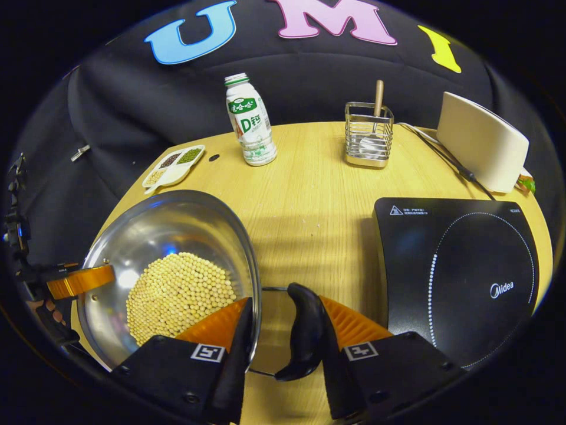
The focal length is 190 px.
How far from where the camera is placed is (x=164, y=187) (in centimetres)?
36.5

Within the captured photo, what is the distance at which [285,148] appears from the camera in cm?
38.7

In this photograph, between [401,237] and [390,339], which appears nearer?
[390,339]

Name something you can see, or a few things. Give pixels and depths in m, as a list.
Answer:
- table [311,195]: 0.275 m

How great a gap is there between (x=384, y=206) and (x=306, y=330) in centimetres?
15.1

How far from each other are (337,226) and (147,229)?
25.1 centimetres

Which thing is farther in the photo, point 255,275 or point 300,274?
point 300,274

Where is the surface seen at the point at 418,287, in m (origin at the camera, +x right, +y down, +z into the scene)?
(0.108, 0.066, 0.111)

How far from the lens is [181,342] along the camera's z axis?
58mm

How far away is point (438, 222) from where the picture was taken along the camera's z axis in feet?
0.47

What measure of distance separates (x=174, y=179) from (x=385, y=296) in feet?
1.39

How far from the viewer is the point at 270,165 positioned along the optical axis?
0.35 m

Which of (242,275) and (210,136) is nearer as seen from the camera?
(242,275)

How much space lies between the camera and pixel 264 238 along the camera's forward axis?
235 millimetres

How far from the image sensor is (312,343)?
7.8cm

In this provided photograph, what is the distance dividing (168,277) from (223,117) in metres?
0.59

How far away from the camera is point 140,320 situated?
0.15m

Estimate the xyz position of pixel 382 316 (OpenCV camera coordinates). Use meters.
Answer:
(0.081, 0.095, 0.118)
